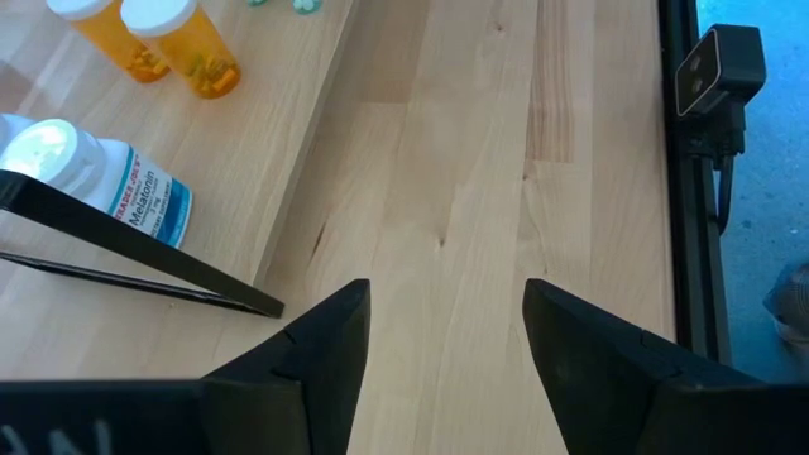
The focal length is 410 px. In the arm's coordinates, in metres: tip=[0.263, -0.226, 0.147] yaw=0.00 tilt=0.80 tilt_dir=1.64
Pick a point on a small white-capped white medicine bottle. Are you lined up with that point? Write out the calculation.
Small white-capped white medicine bottle: pixel (9, 124)
Going straight down, the gripper lands at: (443, 373)
Error right in the picture ~ -0.227 m
Error up in the picture ~ 0.115 m
Picture right, in the arm's axes = (cos(yaw), sin(yaw)) = (cos(0.00), sin(0.00)) = (1.000, 0.000)
Picture up, in the arm's axes = (-sin(yaw), cos(yaw)) = (0.000, 1.000)
Move = error right * picture right + error up * picture up = -0.227 * (1.000, 0.000) + 0.115 * (0.000, 1.000) = (-0.227, 0.115) m
Goal = tip + move = (0.263, -0.226) + (-0.227, 0.115) = (0.036, -0.111) m
Length of the move = sqrt((-0.227)**2 + 0.115**2) = 0.254 m
Lined up (within 0.02 m)? 0.254 >= 0.02, so no
